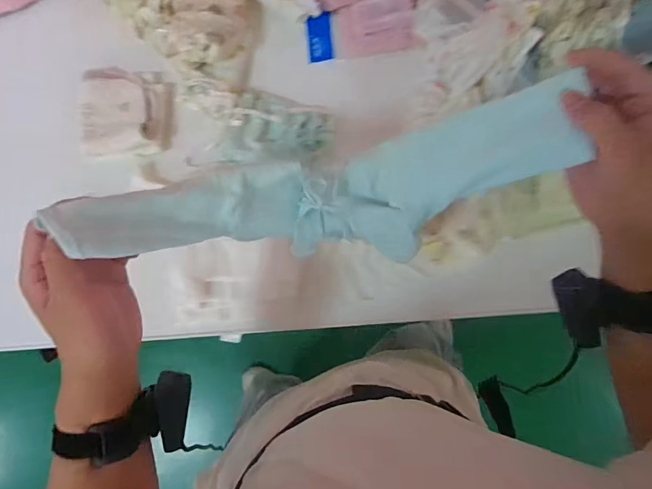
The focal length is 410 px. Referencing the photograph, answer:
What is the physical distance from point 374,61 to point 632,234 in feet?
1.554

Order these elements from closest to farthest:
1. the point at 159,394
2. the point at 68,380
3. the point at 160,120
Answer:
the point at 68,380 → the point at 159,394 → the point at 160,120

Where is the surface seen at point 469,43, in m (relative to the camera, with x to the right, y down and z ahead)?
(0.197, -0.276, 0.566)

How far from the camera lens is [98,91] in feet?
2.037

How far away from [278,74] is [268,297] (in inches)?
14.23

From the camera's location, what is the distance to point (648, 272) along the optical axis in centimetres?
34.3

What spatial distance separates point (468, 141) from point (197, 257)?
1.276 ft

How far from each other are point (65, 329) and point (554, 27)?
720mm

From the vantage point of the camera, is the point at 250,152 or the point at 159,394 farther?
the point at 250,152

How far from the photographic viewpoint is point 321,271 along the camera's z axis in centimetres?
59.9

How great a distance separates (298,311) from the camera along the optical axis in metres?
0.601

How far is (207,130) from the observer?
2.091 feet

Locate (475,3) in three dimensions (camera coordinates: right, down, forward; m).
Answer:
(0.227, -0.365, 0.626)

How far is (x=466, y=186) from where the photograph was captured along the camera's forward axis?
0.395 metres

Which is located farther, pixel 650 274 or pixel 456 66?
pixel 456 66

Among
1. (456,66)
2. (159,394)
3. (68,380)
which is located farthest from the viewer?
(456,66)

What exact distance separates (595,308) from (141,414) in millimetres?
422

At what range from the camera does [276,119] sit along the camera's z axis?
2.041 feet

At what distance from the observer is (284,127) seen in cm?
62.6

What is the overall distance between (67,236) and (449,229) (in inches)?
18.60

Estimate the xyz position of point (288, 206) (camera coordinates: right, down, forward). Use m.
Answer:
(-0.038, -0.038, 0.415)

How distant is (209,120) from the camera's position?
0.634 m

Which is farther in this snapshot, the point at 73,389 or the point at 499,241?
the point at 499,241
